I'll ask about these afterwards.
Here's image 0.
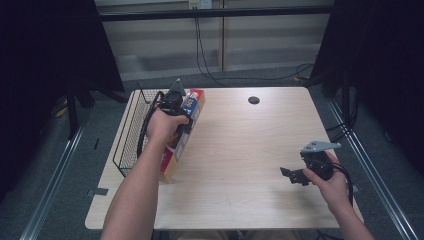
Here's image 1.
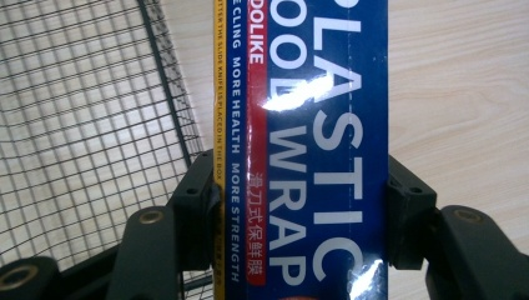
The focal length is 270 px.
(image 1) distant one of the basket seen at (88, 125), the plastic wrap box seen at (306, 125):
the basket
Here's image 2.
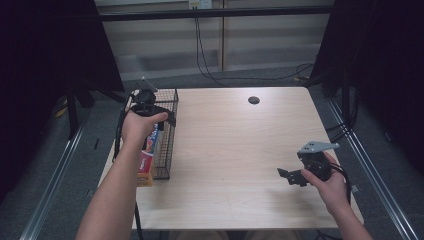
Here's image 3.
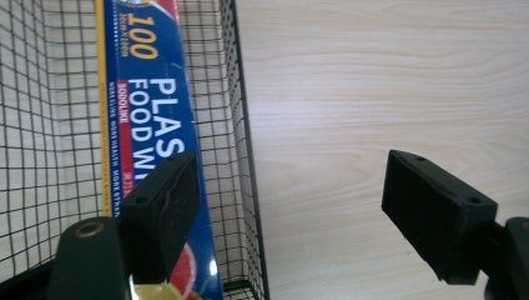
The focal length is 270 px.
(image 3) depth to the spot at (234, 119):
23 centimetres
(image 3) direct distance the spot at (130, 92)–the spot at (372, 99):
24 centimetres
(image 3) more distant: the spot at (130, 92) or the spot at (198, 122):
the spot at (198, 122)
